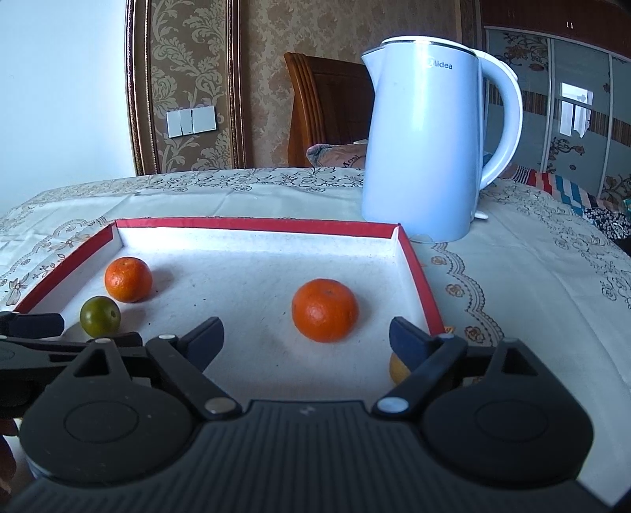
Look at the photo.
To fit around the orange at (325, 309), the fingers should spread 4.2 cm.
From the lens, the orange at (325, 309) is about 17.2 cm away.
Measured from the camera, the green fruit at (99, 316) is 16.9 cm away.
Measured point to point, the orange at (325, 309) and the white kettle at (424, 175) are 20.5 cm apart.
